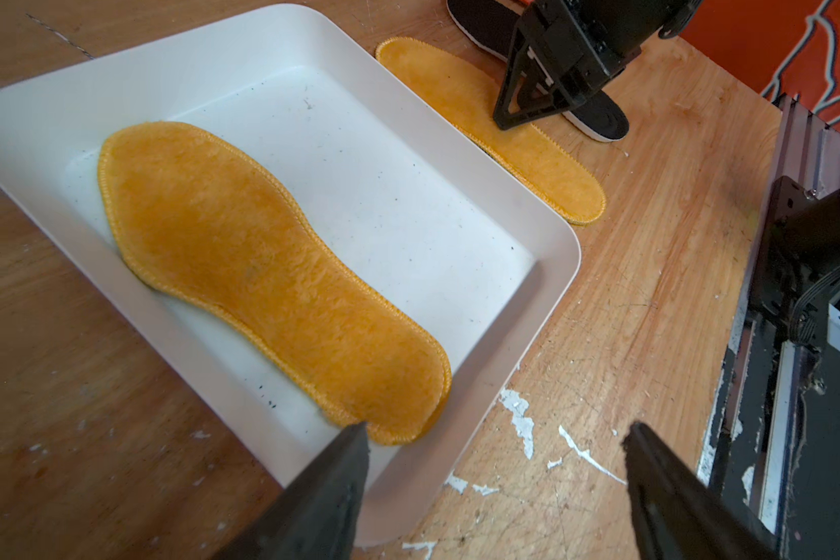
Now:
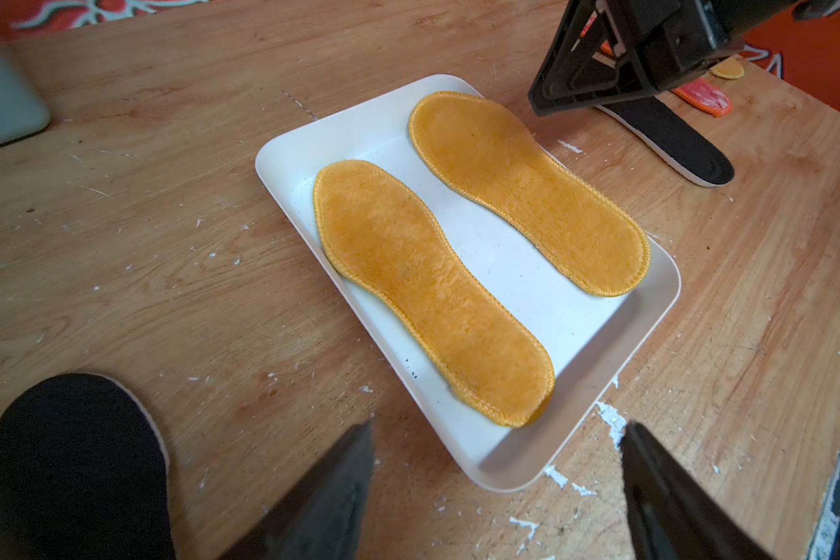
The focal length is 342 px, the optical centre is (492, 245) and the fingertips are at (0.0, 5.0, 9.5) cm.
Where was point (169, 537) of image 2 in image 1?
out of view
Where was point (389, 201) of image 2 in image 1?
[222, 178]
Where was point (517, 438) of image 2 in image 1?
[408, 455]
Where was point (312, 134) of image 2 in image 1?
[87, 83]
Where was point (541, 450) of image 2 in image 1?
[441, 461]
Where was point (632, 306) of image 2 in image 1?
[534, 281]
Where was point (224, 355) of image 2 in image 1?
out of view
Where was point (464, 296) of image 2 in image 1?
[335, 295]
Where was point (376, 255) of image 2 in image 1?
[205, 255]
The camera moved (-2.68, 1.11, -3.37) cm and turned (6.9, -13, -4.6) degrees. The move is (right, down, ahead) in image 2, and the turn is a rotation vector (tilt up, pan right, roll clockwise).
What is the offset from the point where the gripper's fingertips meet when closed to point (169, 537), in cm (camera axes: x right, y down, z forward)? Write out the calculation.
Match in image 1: out of view, so can't triangulate
Depth ≈ 16.0 cm
Right of the camera ≈ -15.2 cm
Down from the camera ≈ 12.9 cm
Offset = (right, down, depth) - fingertips = (-15.2, 12.9, 16.0) - (0.0, 5.0, 9.5) = (-15.2, 7.9, 6.5) cm
Between the fingers? no
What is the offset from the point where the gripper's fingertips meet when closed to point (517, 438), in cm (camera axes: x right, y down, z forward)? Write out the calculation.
Match in image 1: (408, 455)
Lens distortion: small
With the camera's turn undone = (408, 455) rotated by (-6.9, 13, 4.6) degrees = (465, 502)
Disparity in y = 502 - 438 = 64 px
Pixels from centre = 502 - 245 = 257 px
Depth = (focal length · move down - pixels from centre · move ahead) / disparity = (342 · 1.11 - 257 · (-3.37)) / 64 = (379.62 - (-866.09)) / 64 = 1245.71 / 64 = 19.5 cm
Right of the camera ≈ 1.4 cm
Down from the camera ≈ 10.3 cm
Offset = (right, down, depth) - fingertips = (1.4, 10.3, 19.5) - (0.0, 5.0, 9.5) = (1.4, 5.3, 10.0) cm
Between the fingers? no
